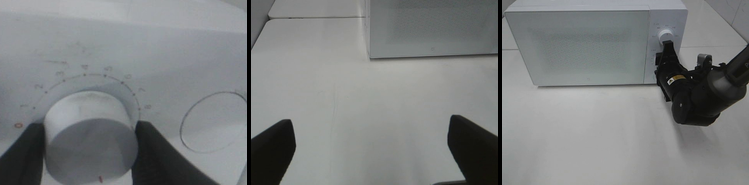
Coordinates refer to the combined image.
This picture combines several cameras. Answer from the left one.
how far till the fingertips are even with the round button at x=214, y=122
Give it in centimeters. 1.3 cm
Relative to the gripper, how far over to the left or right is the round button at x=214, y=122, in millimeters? right by 58 mm
